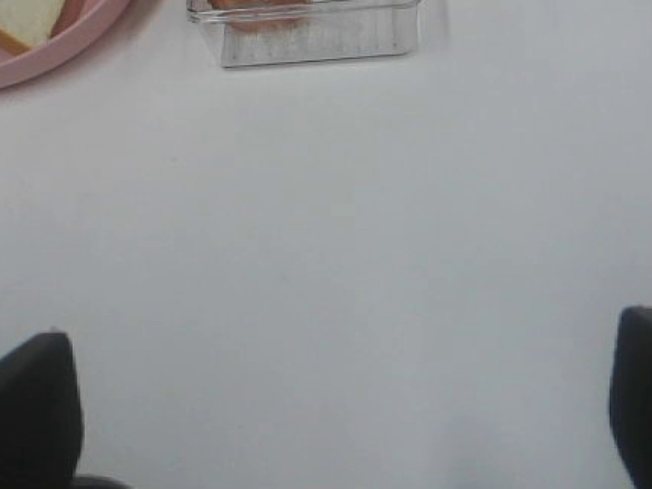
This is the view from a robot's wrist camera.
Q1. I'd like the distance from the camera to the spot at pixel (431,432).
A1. 0.331m

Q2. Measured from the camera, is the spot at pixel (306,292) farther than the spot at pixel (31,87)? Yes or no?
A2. no

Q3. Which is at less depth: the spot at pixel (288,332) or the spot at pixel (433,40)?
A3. the spot at pixel (288,332)

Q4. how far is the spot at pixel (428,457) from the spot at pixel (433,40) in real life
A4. 0.242m

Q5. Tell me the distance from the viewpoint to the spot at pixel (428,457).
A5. 0.326m

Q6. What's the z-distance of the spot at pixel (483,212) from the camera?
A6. 0.380m

